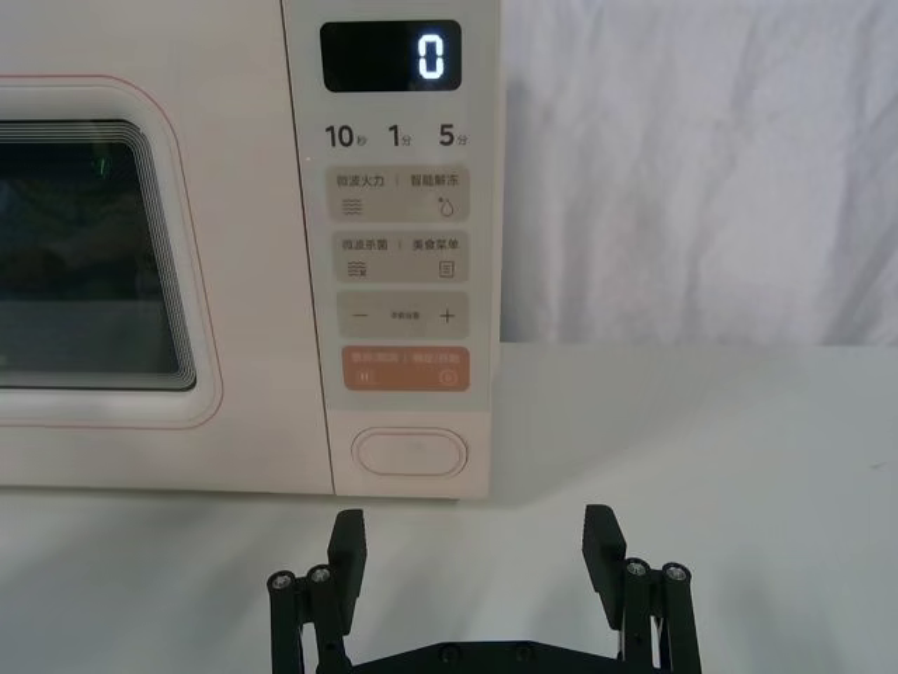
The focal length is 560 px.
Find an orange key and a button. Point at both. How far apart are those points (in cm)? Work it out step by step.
Orange key: pixel (404, 368), depth ≈ 25.7 cm
Button: pixel (409, 452), depth ≈ 27.6 cm
Difference in the image plane ≈ 4.3 cm
Depth difference = 27.6 - 25.7 = 1.9 cm
Straight-line distance = sqrt(difference in the image plane^2 + depth difference^2) = sqrt(4.3^2 + 1.9^2) = 4.7 cm
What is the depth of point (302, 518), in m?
0.290
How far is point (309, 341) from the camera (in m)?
0.254
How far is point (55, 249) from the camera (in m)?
0.249
